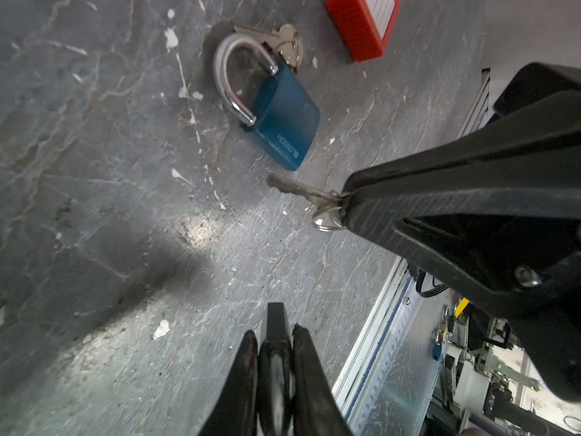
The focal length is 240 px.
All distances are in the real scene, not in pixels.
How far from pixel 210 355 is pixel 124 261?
0.069m

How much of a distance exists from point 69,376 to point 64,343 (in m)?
0.013

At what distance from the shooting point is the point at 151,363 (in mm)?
108

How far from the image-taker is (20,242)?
2.76 inches

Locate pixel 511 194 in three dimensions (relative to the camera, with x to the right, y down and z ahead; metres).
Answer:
(0.057, -0.006, 0.066)

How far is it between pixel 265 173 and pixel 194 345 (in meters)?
0.090

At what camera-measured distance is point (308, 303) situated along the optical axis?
7.43 inches

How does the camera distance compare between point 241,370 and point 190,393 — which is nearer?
point 241,370

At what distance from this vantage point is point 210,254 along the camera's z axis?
0.118 m

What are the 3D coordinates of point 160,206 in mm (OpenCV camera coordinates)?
(-54, -5, 97)

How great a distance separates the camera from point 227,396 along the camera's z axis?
2.36 inches

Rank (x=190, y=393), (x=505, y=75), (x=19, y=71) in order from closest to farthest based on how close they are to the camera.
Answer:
(x=19, y=71) → (x=190, y=393) → (x=505, y=75)

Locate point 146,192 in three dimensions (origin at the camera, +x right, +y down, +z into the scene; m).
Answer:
(-0.057, -0.009, 0.092)

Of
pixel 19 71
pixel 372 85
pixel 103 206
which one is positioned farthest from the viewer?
pixel 372 85

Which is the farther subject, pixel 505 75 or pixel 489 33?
pixel 505 75

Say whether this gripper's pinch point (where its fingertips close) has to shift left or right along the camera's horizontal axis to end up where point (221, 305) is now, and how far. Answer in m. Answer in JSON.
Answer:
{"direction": "left", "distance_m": 0.031}

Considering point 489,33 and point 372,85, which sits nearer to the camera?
point 372,85

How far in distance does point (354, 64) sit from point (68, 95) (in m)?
0.167

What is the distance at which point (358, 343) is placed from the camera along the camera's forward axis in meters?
0.272

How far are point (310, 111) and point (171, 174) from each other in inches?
3.05

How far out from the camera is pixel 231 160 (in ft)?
0.384

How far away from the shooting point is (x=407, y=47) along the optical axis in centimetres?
22.5

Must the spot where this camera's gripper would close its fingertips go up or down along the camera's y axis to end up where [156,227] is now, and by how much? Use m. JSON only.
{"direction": "up", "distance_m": 0.043}

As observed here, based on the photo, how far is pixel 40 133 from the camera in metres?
0.068

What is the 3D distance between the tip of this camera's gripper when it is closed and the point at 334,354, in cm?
16.5

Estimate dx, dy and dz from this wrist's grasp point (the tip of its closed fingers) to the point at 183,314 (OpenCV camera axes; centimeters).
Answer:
(-4.5, -0.4, 1.8)

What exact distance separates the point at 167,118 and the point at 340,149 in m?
0.122
